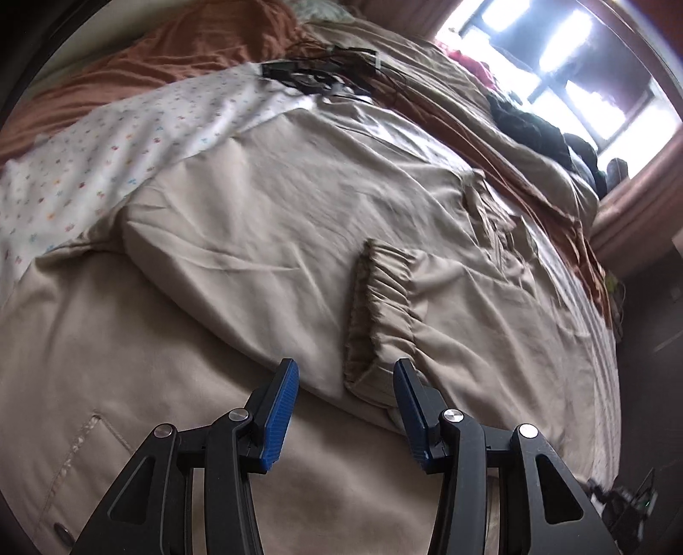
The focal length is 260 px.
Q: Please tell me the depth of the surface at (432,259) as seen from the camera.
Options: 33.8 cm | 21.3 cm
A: 21.3 cm
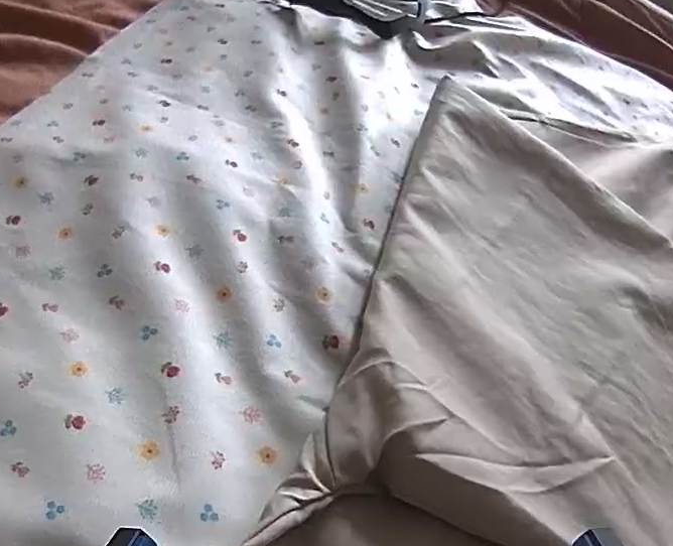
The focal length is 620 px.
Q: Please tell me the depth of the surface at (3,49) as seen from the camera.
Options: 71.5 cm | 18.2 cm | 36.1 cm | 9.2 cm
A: 36.1 cm
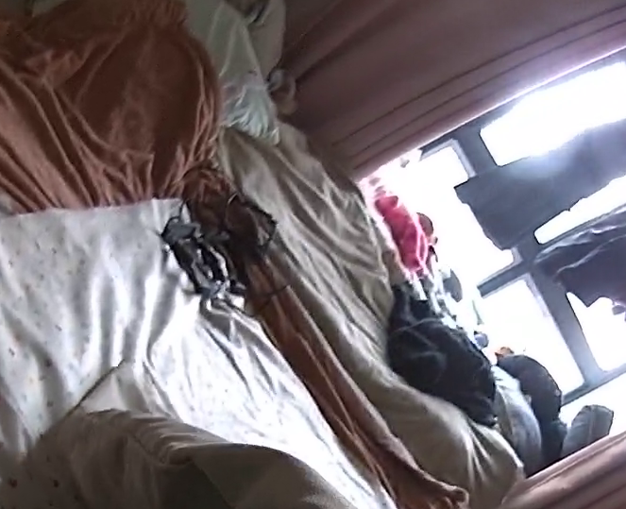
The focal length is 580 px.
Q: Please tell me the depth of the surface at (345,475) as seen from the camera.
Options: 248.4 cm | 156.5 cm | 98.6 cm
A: 98.6 cm
